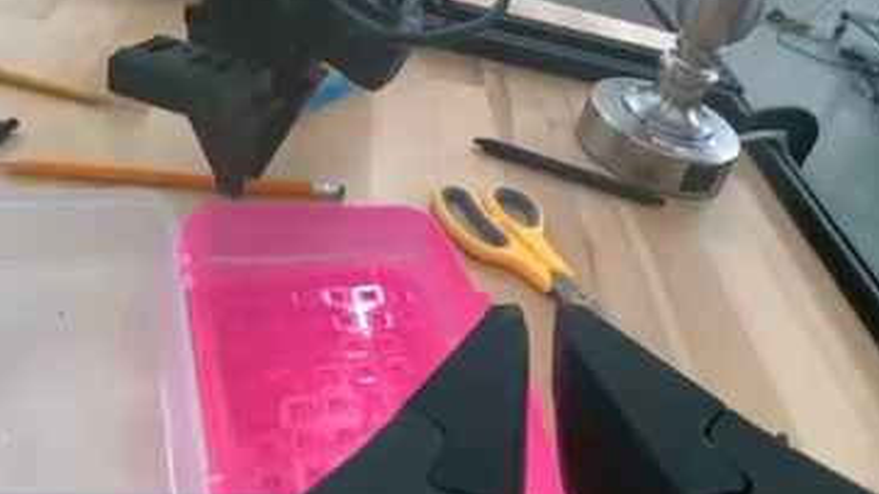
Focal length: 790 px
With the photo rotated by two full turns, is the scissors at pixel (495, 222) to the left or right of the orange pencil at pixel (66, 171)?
right

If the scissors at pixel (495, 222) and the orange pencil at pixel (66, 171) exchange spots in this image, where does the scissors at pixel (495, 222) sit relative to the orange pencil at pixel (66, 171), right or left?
left

